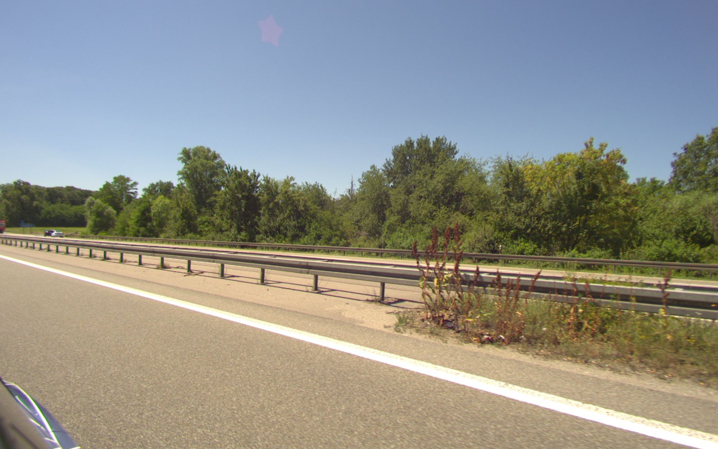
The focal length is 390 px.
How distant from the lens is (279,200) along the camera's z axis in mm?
43739

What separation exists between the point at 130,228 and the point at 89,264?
65.1 m

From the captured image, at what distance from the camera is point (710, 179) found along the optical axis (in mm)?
47661

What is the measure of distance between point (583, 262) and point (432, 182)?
3580cm

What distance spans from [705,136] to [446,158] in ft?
109

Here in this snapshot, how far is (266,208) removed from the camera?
46544mm

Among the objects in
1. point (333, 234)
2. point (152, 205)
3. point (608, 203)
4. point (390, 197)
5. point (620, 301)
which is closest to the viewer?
point (620, 301)

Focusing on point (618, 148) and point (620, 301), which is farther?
point (618, 148)

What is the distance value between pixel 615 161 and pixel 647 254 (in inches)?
251

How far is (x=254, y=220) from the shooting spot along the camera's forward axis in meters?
46.8

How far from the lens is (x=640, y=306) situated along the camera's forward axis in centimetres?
489

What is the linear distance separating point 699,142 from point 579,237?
38.8 metres

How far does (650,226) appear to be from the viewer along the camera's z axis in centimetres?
2405

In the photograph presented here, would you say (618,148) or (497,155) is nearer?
(618,148)

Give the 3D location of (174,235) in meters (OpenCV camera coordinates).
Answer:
(-28.75, 1.61, 59.87)

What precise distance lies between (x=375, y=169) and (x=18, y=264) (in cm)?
5626

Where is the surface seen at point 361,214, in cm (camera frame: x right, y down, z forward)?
(39, -161, 6532)

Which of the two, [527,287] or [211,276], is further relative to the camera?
[211,276]

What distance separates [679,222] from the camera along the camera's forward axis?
38.5m

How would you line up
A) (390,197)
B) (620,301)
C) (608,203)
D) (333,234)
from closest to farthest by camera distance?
(620,301)
(608,203)
(333,234)
(390,197)

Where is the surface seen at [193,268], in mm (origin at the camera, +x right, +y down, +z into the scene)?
(-6321, 1617, 14718)

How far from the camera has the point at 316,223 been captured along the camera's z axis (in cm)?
4125

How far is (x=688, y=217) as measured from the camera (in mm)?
37893
